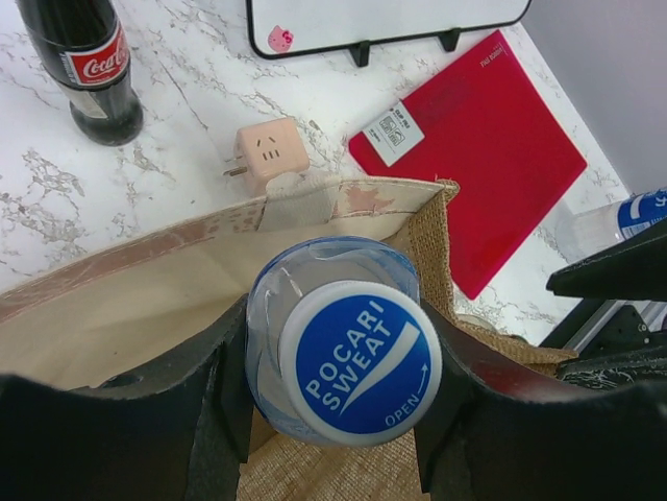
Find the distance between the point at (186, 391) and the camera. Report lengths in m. I'd say 0.072 m.
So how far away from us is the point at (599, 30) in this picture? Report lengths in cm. The point at (599, 30) sits about 60.8 cm away.
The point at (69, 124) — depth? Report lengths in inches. Maybe 15.2 in.
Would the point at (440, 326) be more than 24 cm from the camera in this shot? No.
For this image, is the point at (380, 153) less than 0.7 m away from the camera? Yes.
